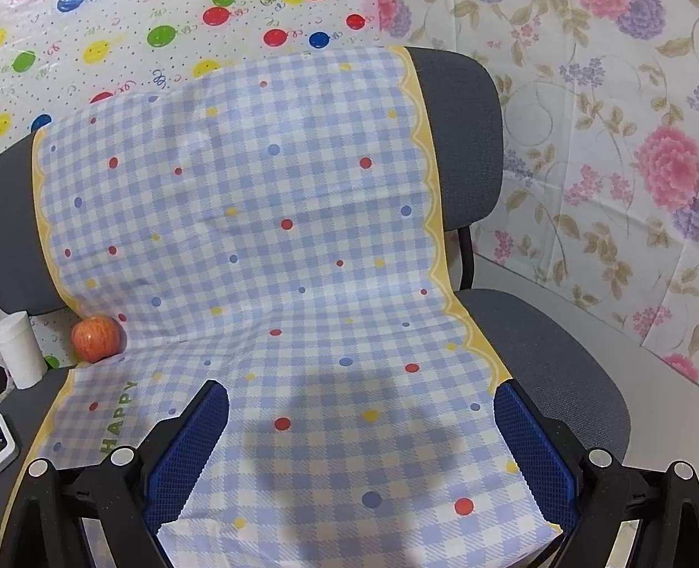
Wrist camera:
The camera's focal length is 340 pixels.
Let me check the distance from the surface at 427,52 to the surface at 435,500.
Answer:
54.3 cm
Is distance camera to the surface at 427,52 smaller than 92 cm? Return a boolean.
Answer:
true
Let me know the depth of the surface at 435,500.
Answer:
22.7 cm
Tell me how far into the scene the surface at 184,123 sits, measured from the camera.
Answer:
37.6 cm
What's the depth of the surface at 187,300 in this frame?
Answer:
45.2 cm
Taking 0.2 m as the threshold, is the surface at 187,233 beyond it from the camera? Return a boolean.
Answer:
true
